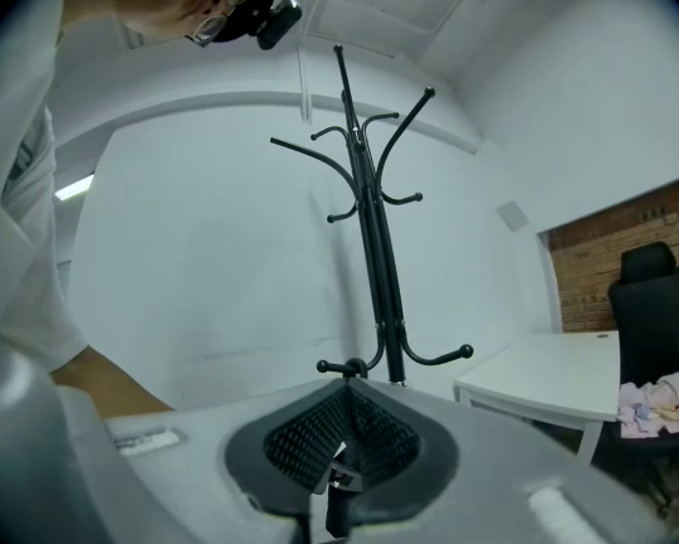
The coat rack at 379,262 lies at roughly 0.349 m from the camera.
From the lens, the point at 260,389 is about 0.501 m away.
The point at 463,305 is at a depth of 0.799 m.
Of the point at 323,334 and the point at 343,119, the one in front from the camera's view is the point at 323,334.
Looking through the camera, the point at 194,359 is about 0.467 m away.
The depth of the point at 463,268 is 0.851 m.
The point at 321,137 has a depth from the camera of 0.793 m.
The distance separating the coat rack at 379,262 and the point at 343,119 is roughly 0.961 m.
